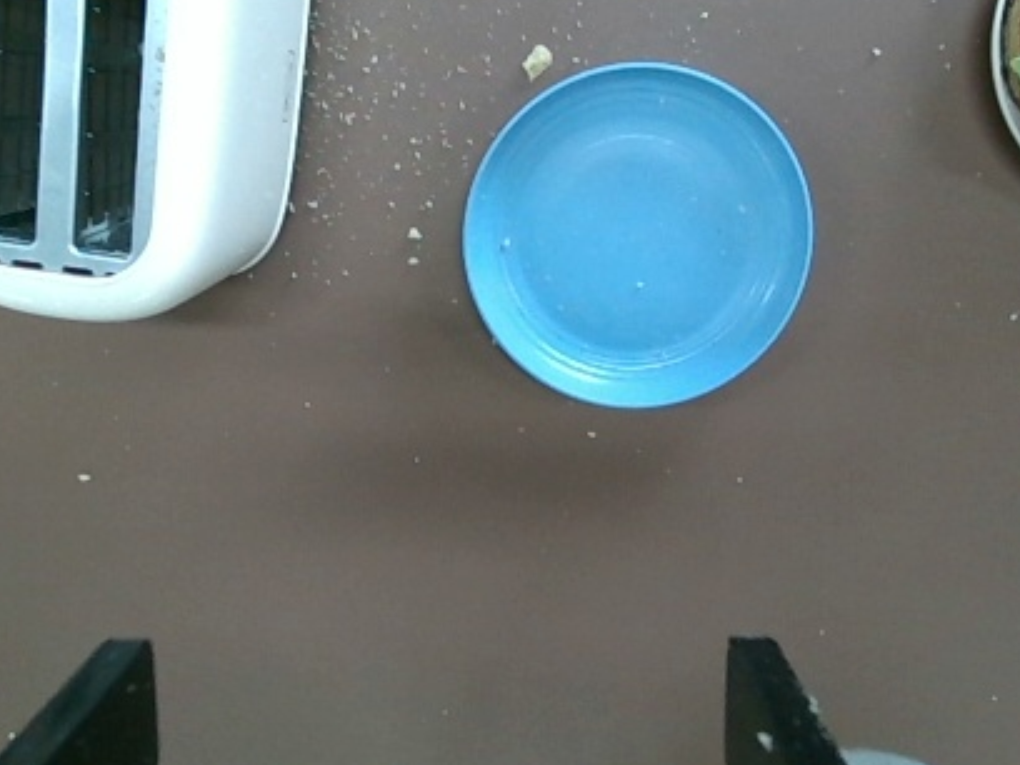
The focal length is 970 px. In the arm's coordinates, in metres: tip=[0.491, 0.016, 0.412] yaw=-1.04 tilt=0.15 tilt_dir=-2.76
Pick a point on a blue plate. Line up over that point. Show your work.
Blue plate: at (638, 218)
Spot straight below the gripper: (504, 234)
Offset right in the image ≈ 0.078 m
Offset up in the image ≈ 0.009 m
Image right, in the arm's axes = (cos(yaw), sin(yaw)) = (cos(-1.04), sin(-1.04)) = (0.506, -0.862)
Image up, in the arm's axes = (-sin(yaw), cos(yaw)) = (0.862, 0.506)
Move = offset right × image right + offset up × image up = 0.078 × (0.506, -0.862) + 0.009 × (0.862, 0.506) = (0.047, -0.063) m
Goal = tip + move = (0.491, 0.016) + (0.047, -0.063) = (0.538, -0.047) m
Distance to move = √(0.047² + (-0.063)²) = 0.079 m
Lined up to begin with (within 0.02 m)? 0.079 ≥ 0.02, so no
